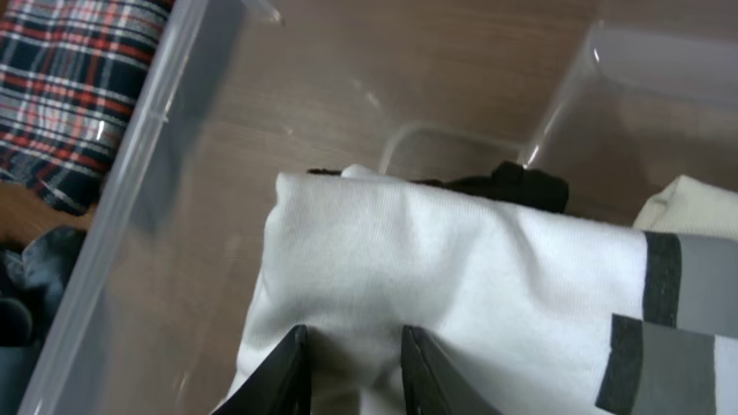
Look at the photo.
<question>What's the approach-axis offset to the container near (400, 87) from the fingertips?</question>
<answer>6.1 inches</answer>
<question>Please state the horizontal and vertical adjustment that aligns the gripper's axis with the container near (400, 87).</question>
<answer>0.8 inches to the right; 1.7 inches up</answer>
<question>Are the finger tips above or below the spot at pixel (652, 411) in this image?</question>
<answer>above</answer>
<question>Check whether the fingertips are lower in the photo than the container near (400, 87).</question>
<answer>yes</answer>
